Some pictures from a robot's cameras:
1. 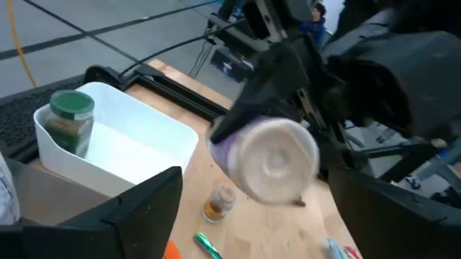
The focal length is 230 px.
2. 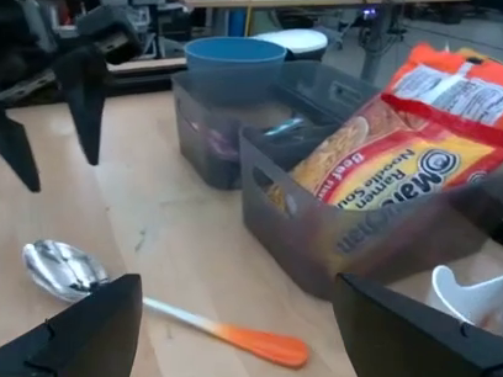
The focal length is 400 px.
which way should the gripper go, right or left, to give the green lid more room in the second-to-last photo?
right

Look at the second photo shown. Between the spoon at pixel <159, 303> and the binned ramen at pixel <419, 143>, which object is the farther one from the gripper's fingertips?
binned ramen

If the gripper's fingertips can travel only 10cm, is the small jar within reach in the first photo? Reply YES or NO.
NO.

